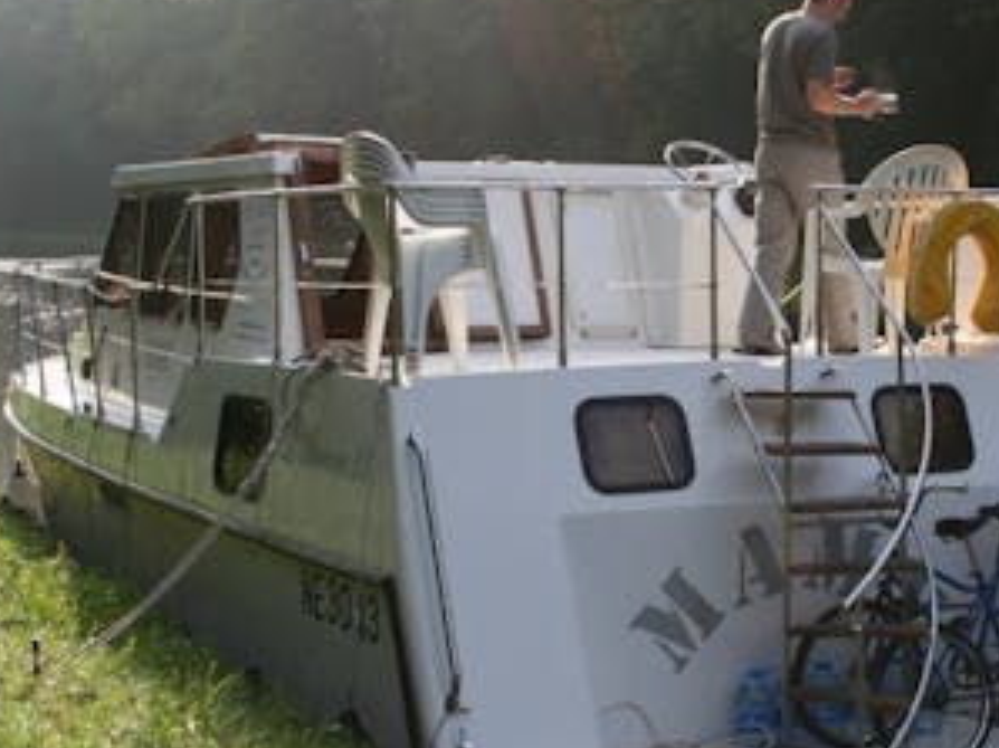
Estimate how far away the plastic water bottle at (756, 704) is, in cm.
709.4
